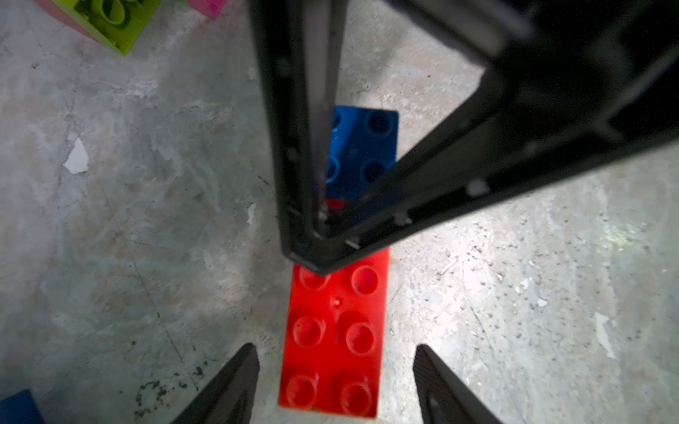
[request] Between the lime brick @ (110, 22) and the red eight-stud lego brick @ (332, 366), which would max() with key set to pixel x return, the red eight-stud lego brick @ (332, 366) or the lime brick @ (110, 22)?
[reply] The red eight-stud lego brick.
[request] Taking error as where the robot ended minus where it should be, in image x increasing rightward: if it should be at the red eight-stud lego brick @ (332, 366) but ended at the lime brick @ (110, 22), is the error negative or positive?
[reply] Negative.
